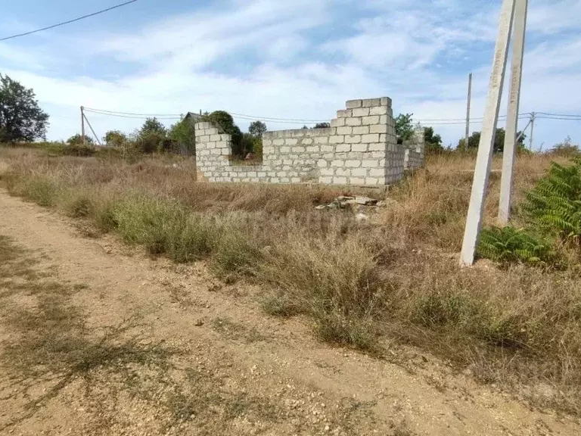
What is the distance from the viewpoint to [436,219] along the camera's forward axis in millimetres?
5873

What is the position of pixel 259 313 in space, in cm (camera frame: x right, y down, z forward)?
(-29, 86, 314)

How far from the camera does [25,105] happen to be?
2986 cm

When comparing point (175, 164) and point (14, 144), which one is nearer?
point (175, 164)

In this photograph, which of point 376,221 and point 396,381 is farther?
point 376,221

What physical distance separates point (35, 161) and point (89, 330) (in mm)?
14835

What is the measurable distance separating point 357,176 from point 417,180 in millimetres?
1519

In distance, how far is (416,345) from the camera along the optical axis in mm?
2618

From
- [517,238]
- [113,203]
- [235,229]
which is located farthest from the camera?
[113,203]

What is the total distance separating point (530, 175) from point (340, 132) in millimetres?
5288

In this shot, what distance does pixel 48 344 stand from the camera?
2.47m

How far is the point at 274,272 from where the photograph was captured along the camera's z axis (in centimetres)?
362

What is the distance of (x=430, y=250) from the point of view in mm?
4661

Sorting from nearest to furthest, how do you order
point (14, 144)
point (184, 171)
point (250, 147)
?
point (184, 171) → point (250, 147) → point (14, 144)

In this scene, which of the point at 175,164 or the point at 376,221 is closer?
the point at 376,221

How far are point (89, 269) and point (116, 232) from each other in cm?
174

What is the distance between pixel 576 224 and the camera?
3.68 metres

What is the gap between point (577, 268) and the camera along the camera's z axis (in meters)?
3.53

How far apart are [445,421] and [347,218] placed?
14.6 ft

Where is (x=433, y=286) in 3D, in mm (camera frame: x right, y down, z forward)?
(1231, 590, 3079)

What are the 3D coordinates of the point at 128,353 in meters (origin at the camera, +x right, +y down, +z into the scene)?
(-1.13, 0.95, 2.41)

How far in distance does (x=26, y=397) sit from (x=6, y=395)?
5.2 inches

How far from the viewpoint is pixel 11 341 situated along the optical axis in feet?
8.23
